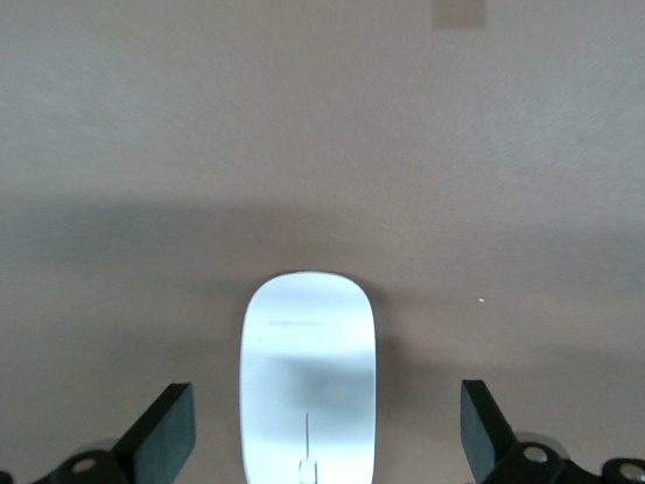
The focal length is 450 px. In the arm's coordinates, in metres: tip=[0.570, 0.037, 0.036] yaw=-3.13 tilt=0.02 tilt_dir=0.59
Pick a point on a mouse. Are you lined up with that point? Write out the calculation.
Mouse: pixel (309, 324)
Where the gripper would land: (335, 356)
Offset right in the picture ≈ -0.011 m
Offset up in the picture ≈ 0.014 m
Picture right, in the arm's axes = (cos(yaw), sin(yaw)) = (cos(-3.13), sin(-3.13)) = (-1.000, -0.012)
Picture up, in the arm's axes = (-sin(yaw), cos(yaw)) = (0.012, -1.000)
Move = offset right × picture right + offset up × picture up = -0.011 × (-1.000, -0.012) + 0.014 × (0.012, -1.000) = (0.011, -0.014) m
New position = tip + move = (0.570, 0.037) + (0.011, -0.014) = (0.581, 0.023) m
Distance to move = √(0.011² + (-0.014)²) = 0.018 m
Lined up (within 0.02 m)? 0.018 < 0.02, so yes
